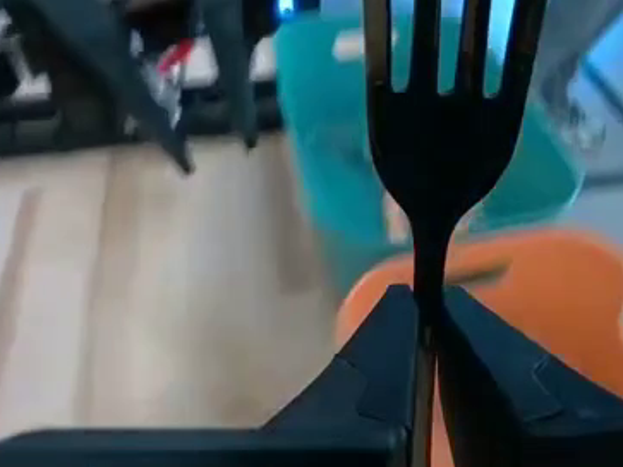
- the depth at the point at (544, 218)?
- Roughly 0.338 meters.
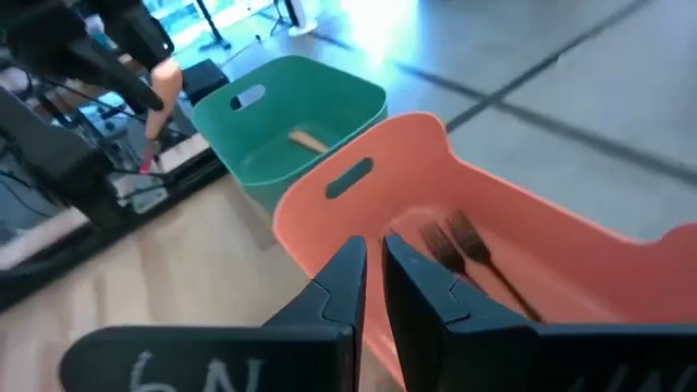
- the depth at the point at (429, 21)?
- Roughly 2.857 meters.
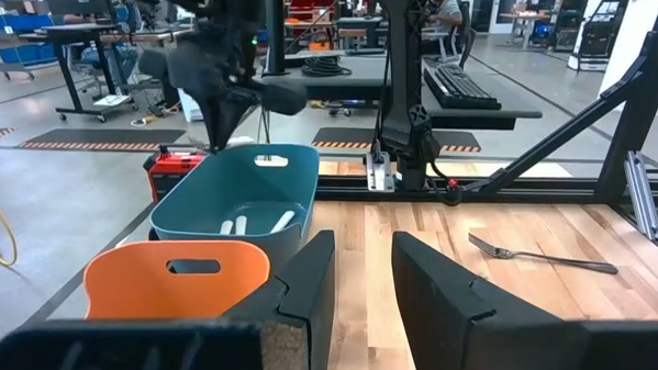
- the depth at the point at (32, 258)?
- Roughly 1.878 meters.
